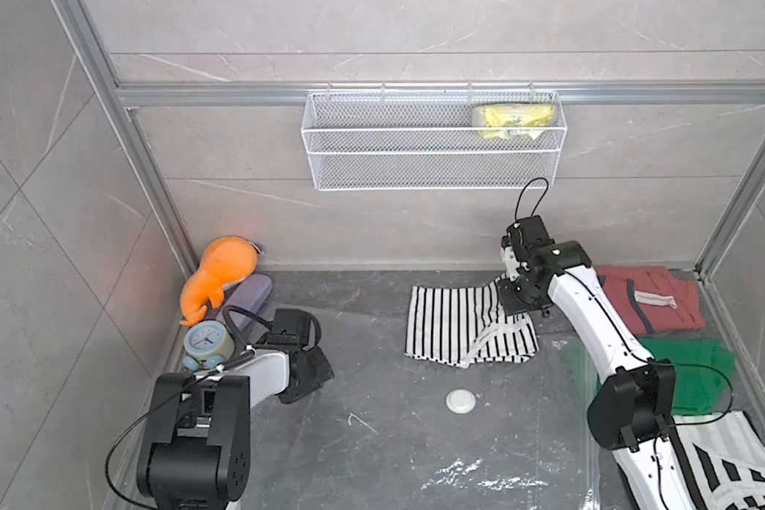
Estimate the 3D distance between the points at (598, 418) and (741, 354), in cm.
59.8
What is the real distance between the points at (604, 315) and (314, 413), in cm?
55.2
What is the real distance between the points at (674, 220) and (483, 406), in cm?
60.4
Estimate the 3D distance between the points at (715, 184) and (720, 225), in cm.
10.9
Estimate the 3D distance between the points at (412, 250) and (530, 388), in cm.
42.3
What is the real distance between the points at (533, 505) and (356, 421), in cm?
34.4
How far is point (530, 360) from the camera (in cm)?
103.0
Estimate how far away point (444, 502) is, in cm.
88.8
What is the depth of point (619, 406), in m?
0.70
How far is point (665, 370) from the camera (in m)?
0.69
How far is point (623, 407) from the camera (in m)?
0.70
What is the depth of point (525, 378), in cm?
104.2
